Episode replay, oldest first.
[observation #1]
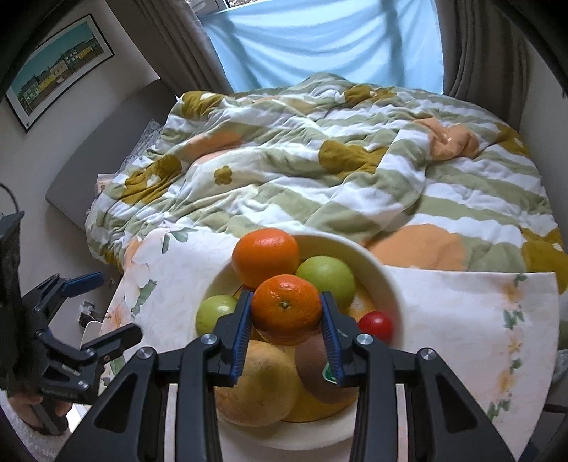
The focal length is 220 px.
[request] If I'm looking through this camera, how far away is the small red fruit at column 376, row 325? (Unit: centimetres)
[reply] 14.8
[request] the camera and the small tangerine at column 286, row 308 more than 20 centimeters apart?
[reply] No.
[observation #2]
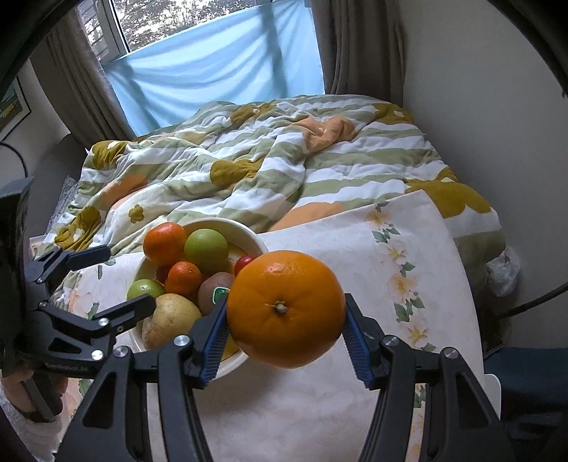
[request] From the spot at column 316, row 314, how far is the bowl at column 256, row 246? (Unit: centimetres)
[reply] 16.4
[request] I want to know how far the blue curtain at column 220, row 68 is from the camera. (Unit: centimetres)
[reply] 94.2
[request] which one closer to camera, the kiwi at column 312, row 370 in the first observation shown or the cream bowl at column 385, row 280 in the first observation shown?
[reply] kiwi
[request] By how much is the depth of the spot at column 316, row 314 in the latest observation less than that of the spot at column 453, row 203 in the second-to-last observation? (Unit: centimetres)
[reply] 31.8
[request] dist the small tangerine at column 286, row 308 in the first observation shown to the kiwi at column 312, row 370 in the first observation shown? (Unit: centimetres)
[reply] 7.4
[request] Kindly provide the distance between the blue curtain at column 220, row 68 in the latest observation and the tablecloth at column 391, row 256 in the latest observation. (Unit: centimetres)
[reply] 136.1
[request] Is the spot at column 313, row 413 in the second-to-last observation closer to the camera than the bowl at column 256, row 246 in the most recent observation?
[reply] Yes.
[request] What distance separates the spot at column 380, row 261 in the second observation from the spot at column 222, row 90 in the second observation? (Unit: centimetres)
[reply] 135.7
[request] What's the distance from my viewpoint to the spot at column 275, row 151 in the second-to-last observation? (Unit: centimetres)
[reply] 59.7
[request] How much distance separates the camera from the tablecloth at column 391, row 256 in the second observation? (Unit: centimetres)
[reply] 23.8
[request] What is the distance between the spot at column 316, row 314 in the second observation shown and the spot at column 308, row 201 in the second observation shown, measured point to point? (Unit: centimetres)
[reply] 47.4
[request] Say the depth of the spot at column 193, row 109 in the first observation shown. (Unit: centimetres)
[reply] 79.9
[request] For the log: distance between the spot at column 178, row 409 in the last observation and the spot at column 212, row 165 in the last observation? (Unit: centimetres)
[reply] 67.8
